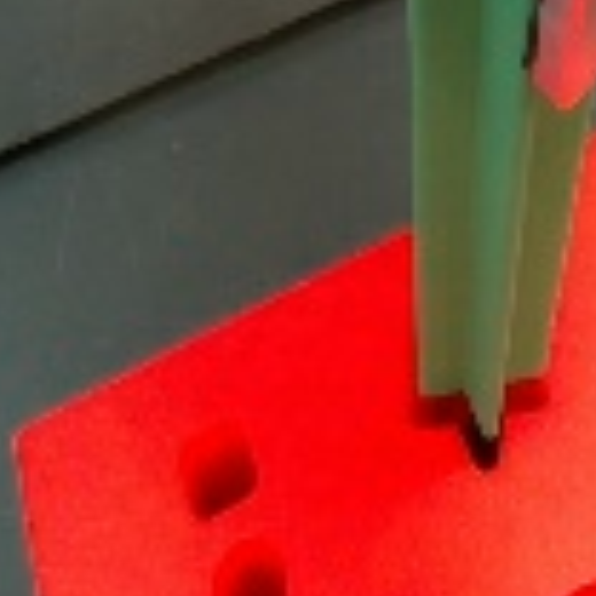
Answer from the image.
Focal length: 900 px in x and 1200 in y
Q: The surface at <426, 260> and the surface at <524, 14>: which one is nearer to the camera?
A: Out of the surface at <426, 260> and the surface at <524, 14>, closest to the camera is the surface at <524, 14>.
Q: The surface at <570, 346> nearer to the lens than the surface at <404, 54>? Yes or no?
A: Yes
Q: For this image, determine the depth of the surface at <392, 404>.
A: The estimated depth of the surface at <392, 404> from the camera is 9.7 inches.
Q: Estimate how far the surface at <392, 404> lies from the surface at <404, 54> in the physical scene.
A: Taking depth into account, the surface at <404, 54> and the surface at <392, 404> are 6.0 inches apart.
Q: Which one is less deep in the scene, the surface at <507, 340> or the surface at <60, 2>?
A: Comparing the surface at <507, 340> with the surface at <60, 2>, the nearer to the camera is the surface at <507, 340>.
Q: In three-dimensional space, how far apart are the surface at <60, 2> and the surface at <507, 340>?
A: The segment joining the surface at <60, 2> and the surface at <507, 340> has a length of 8.7 inches.
